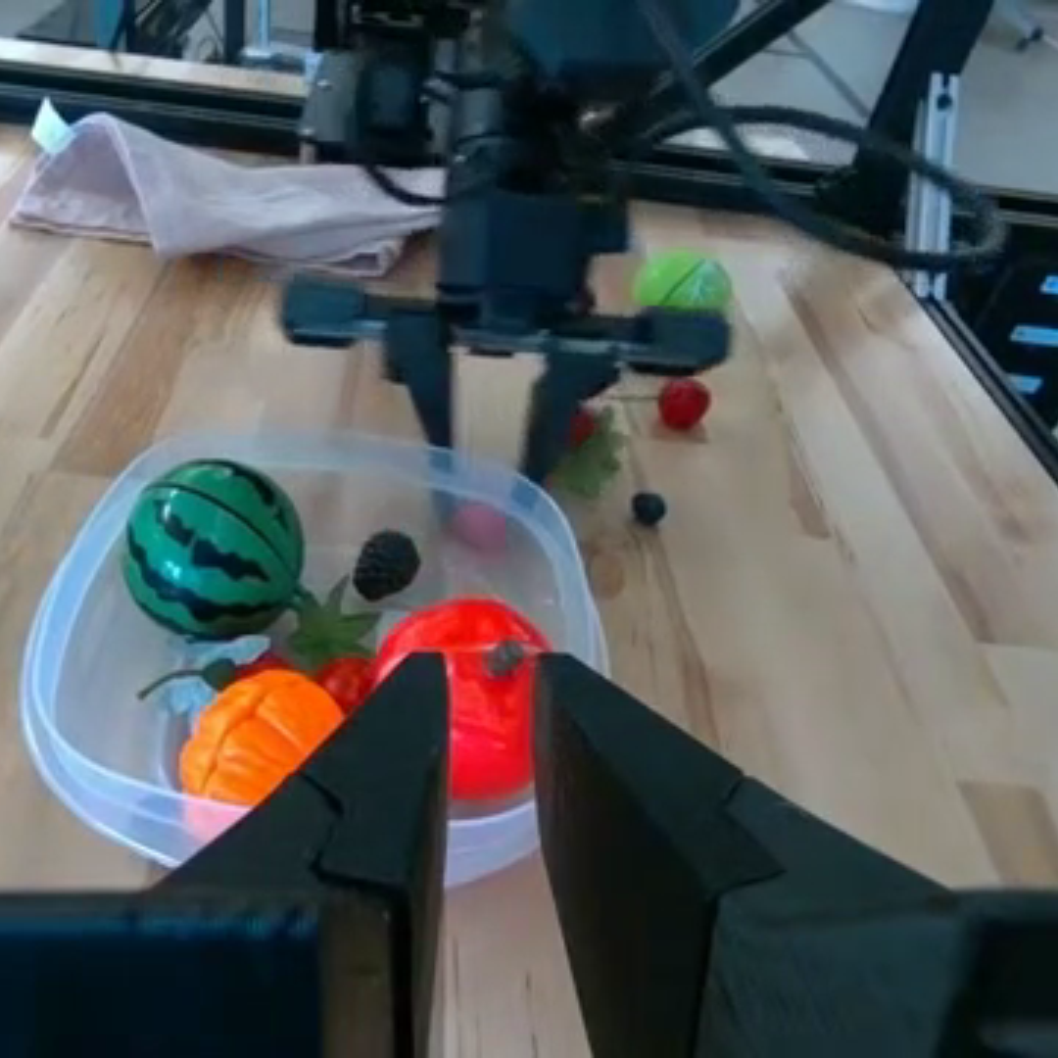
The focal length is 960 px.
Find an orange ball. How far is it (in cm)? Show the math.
Pixel: (260, 739)
Opposite edges: (198, 795), (308, 676)
Span in the image = √((308 - 198)² + (795 - 676)²) = 162 px
True span ≈ 4.3 cm
Distance from the camera = focal length · true span / span in the image = 960 · 4.3 / 162 = 25.5 cm
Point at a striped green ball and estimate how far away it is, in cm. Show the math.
Pixel: (213, 545)
Opposite edges: (207, 459), (217, 638)
Span in the image = √((217 - 207)² + (638 - 459)²) = 179 px
True span ≈ 6.1 cm
Distance from the camera = focal length · true span / span in the image = 960 · 6.1 / 179 = 32.7 cm
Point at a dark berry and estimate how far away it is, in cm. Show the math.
Pixel: (389, 559)
Opposite edges: (357, 592), (409, 540)
Span in the image = √((409 - 357)² + (592 - 540)²) = 74 px
True span ≈ 2.7 cm
Distance from the camera = focal length · true span / span in the image = 960 · 2.7 / 74 = 35.0 cm
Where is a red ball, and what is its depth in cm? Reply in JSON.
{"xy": [486, 653], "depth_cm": 27.0}
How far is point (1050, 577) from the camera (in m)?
0.428
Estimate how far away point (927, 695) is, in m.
0.365
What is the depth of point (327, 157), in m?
0.698
